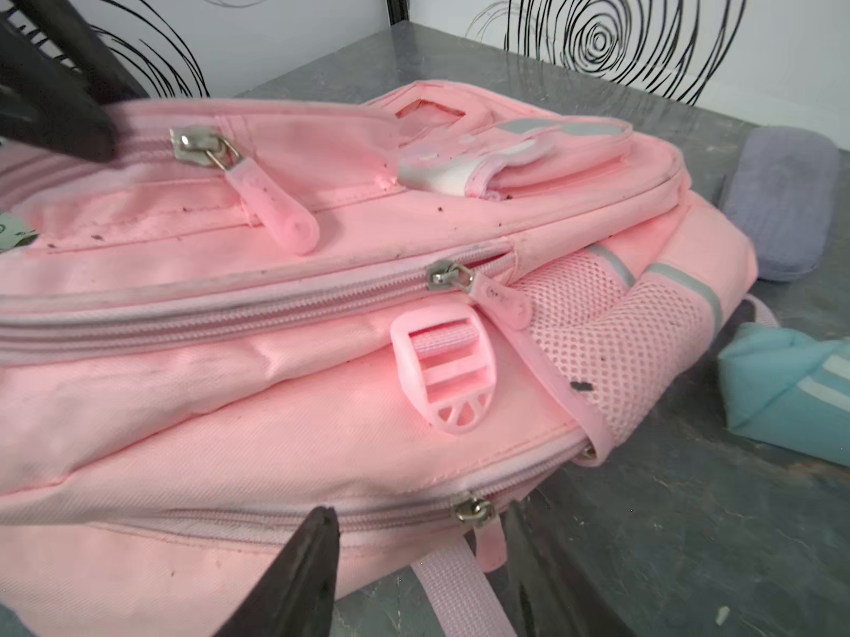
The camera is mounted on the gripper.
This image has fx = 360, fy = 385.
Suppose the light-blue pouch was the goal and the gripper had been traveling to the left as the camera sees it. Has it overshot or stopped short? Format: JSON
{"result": "overshot"}
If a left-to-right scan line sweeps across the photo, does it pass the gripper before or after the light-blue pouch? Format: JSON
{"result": "before"}
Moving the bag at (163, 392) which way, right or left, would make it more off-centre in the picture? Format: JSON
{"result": "left"}
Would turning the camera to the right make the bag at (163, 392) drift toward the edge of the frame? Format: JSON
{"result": "yes"}
